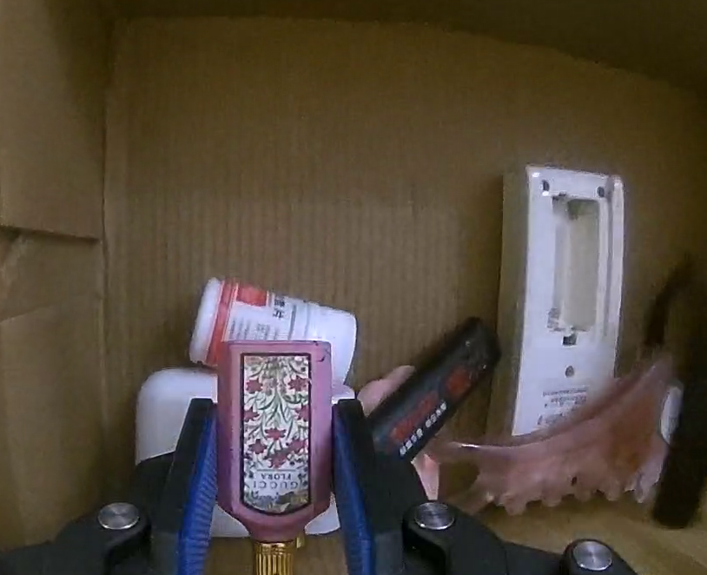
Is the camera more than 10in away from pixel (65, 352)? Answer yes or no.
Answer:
No.
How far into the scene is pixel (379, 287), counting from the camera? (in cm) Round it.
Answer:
It's about 18cm away.
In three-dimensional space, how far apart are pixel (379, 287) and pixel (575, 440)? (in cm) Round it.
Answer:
Around 9cm.
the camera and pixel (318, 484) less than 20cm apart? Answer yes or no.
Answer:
Yes.
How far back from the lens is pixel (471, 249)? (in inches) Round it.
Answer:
Roughly 7in.
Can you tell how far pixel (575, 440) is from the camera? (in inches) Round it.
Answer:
Roughly 7in from the viewpoint.
